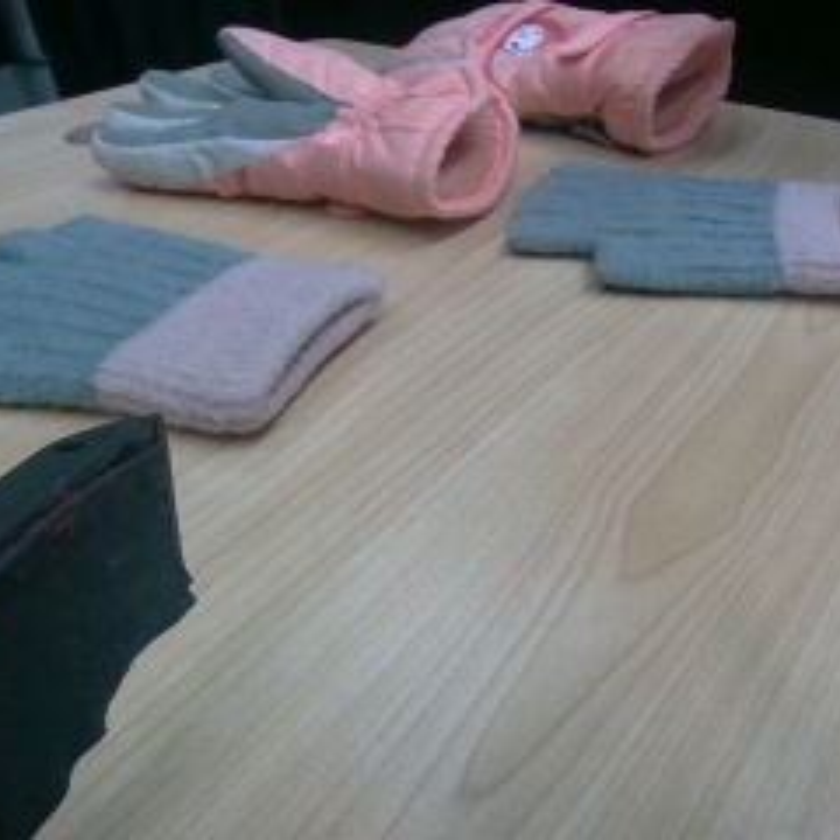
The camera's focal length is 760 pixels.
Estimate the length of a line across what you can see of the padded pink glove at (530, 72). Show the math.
Physical span ≈ 18.9 cm
Edges: (390, 62), (725, 87)
Span in pixels = √((725 − 390)² + (87 − 62)²) = 336 px
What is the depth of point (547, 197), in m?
0.32
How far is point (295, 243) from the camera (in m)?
0.31
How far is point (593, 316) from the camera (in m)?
0.26
